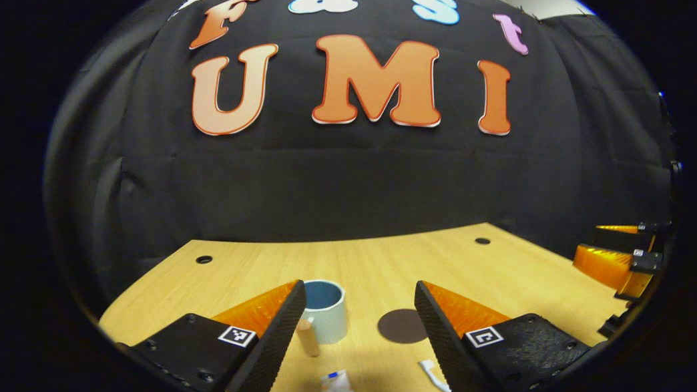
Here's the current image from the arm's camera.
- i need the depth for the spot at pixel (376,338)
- 296mm
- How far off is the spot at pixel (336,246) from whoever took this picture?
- 695mm
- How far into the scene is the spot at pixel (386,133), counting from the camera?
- 617mm
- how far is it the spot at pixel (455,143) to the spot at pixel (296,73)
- 584mm
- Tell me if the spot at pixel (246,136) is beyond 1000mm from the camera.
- no
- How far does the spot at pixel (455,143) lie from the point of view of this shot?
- 652mm
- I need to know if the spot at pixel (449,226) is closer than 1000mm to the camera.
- yes
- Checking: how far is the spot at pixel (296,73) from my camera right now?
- 528mm
